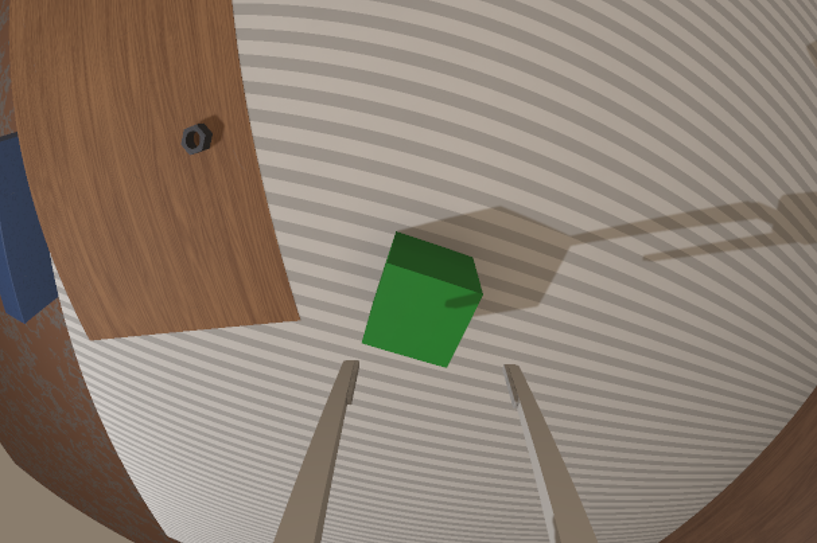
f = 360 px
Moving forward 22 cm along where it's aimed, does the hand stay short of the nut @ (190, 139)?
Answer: No
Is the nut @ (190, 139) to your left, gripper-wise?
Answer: Yes
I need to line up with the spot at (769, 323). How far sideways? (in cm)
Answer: right: 37
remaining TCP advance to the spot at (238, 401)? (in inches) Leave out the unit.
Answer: 4
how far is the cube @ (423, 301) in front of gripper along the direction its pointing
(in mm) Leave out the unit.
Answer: 37
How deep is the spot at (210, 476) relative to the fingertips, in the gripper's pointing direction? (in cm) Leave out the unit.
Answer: 11
